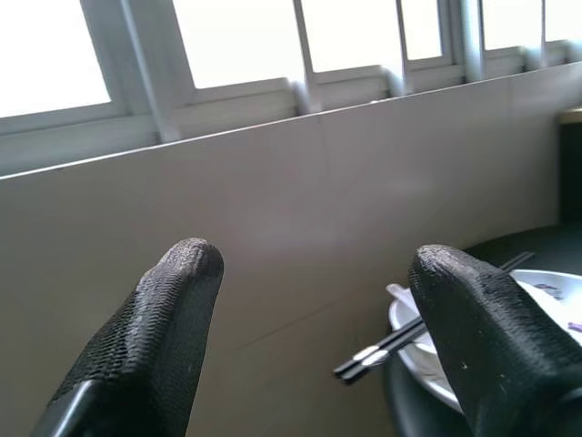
camera depth of the point at (164,15): 413mm.
depth of the point at (564,356): 56mm.
depth order the point at (80,137) vs the point at (344,154) - farther: The point at (344,154).
lens-to-point at (404,89) distance: 572mm.
